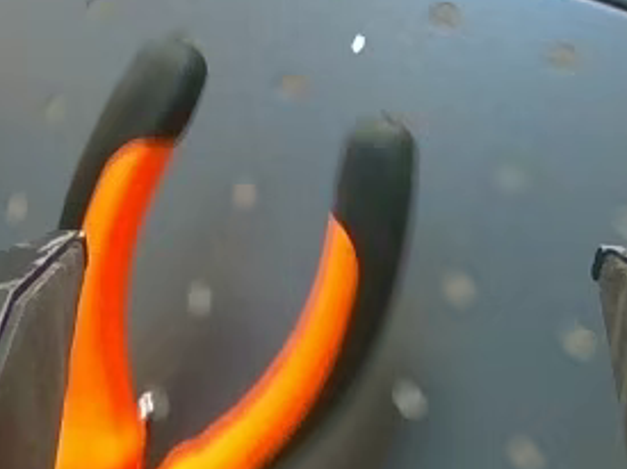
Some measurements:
At what distance from the camera does the surface at (557, 231) appear (mm)? -> 177
between the surface at (251, 162) and the surface at (5, 385) which is further from camera -> surface at (251, 162)
depth of the surface at (320, 249)
Measure in mm. -> 188
How far is the surface at (605, 217) from where the picture was taken (mm)? -> 175
What's the distance to the surface at (523, 235) from the camera position (mm)? -> 179
Please estimate how far the surface at (523, 235) lies from the surface at (557, 231). Measure in mm. -> 6
Where along the depth axis is the surface at (443, 392), counting from the camera (mm)? -> 181
